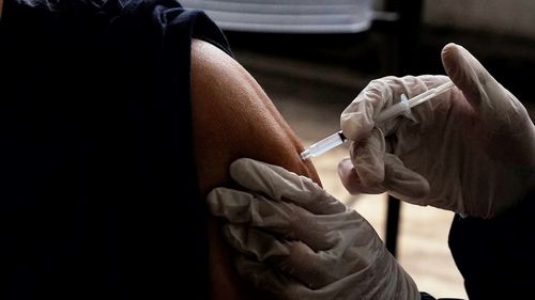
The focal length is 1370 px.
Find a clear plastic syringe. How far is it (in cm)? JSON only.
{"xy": [379, 119], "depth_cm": 87.0}
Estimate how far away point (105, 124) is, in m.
0.829
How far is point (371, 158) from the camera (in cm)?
85.2
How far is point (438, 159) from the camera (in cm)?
92.4
